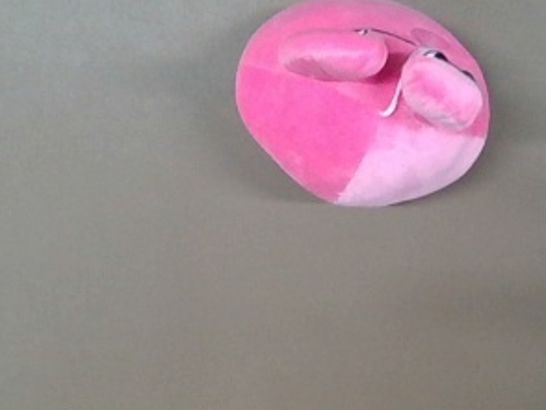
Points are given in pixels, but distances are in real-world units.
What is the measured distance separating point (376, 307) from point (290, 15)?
265 mm

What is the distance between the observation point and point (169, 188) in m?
0.64

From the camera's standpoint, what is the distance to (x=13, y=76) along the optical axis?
64.2cm

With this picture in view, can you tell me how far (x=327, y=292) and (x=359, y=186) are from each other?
0.529 ft

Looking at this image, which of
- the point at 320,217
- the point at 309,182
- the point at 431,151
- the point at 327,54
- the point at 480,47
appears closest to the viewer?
the point at 327,54

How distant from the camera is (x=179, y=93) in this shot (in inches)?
24.62

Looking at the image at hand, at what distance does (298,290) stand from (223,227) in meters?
0.09

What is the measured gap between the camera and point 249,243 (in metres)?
0.64

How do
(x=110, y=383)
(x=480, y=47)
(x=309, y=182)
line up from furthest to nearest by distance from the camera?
(x=110, y=383)
(x=480, y=47)
(x=309, y=182)

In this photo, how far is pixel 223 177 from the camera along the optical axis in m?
0.63

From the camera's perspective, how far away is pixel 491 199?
60.4 centimetres

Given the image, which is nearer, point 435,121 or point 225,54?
point 435,121

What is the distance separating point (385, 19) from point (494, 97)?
0.554 ft

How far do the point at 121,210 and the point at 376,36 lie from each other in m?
0.31

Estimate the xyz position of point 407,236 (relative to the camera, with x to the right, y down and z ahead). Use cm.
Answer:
(11.7, 2.8, 61.7)

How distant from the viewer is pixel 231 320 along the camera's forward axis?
0.65m

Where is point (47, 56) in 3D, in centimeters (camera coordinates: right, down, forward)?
(-19.1, -12.6, 63.6)

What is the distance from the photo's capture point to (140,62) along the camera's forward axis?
62.6 cm

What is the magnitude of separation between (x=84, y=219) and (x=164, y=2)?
20.1 centimetres

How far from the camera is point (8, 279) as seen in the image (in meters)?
0.67

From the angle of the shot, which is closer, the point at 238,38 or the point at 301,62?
the point at 301,62

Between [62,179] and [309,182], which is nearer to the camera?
[309,182]

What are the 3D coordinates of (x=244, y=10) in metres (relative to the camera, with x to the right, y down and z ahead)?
(-0.023, -0.160, 0.608)
